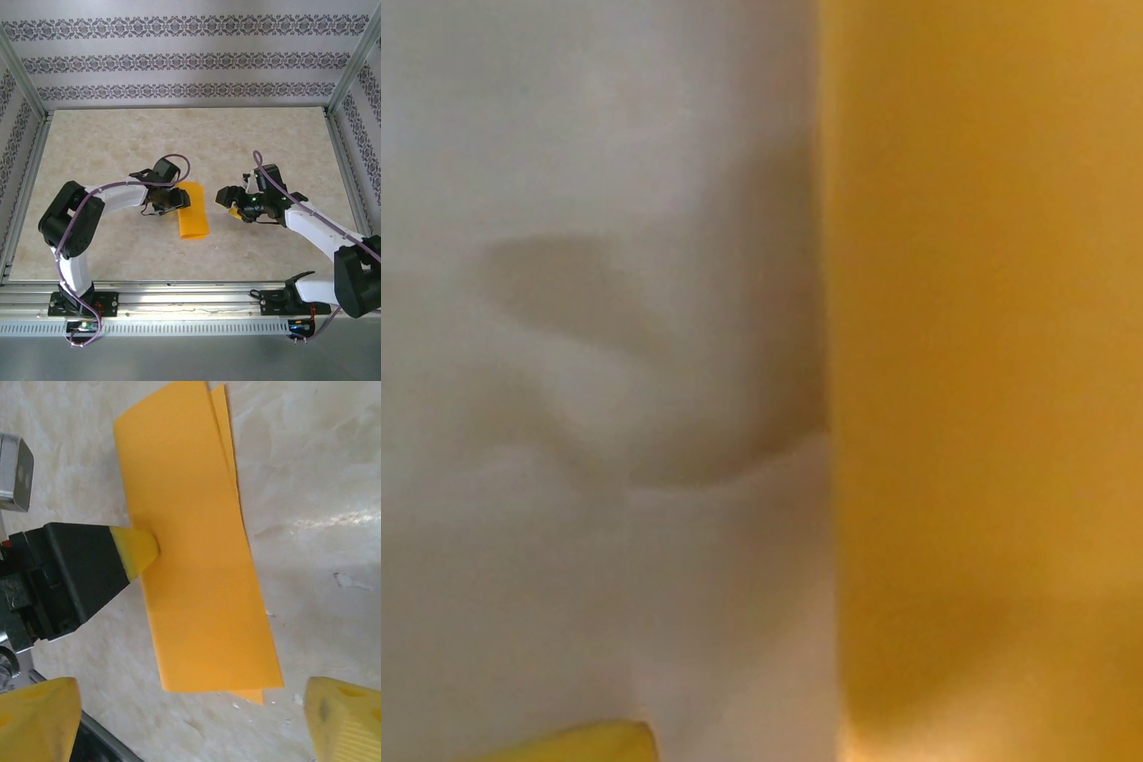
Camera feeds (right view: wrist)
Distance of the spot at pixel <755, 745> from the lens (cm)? 10.1 centimetres.
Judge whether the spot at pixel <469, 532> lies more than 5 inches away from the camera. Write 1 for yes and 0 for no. 0
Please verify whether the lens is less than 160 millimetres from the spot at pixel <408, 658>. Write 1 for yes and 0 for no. 1
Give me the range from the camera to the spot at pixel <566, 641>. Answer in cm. 9.2 centimetres.
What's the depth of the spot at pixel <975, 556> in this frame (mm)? 98 millimetres.
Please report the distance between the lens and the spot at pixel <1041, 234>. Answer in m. 0.092 metres.
